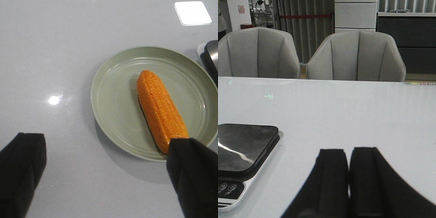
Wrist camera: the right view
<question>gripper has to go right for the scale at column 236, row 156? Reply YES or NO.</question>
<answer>NO</answer>
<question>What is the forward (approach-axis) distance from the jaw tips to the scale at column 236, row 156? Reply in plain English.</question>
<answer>Looking down the gripper's axis, the fingertips are behind the scale at column 236, row 156 by 21.9 centimetres.</answer>
